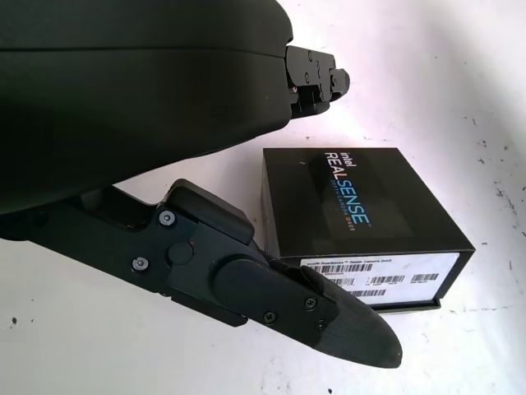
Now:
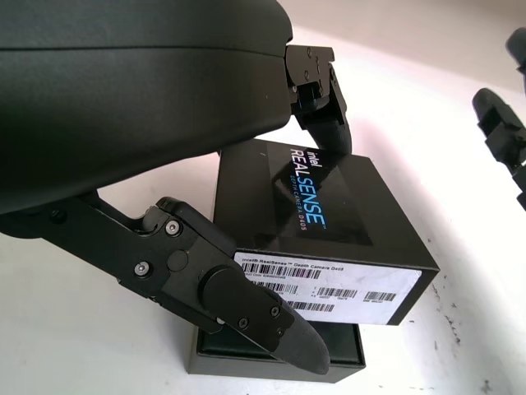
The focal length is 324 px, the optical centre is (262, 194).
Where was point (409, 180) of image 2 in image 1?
[484, 73]
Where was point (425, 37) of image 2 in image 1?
out of view
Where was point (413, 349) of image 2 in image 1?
[486, 272]
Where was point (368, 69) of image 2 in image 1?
out of view
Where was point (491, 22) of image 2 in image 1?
out of view
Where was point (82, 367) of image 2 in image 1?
[186, 326]
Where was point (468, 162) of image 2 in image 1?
out of view
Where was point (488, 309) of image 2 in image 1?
out of view
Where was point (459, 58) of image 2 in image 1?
out of view
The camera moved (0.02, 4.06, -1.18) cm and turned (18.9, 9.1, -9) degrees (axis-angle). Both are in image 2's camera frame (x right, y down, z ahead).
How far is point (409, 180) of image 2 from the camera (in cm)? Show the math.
Match in image 1: (484, 73)
Lens distortion: small
With the camera's turn undone = (484, 73) rotated by (-18.9, -9.1, 9) degrees = (413, 217)
Shift in y = 217 - 180 = 37 px
Pixels from centre = 217 - 194 = 23 px
Depth = (focal length * move down - pixels from centre * move ahead) / shift = (324 * 4.06 - 23 * (-1.18)) / 37 = (1315.44 - (-27.14)) / 37 = 1342.58 / 37 = 36.3 cm
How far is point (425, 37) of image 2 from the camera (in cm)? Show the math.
Match in image 1: out of view, so can't triangulate
Estimated depth: about 62.7 cm
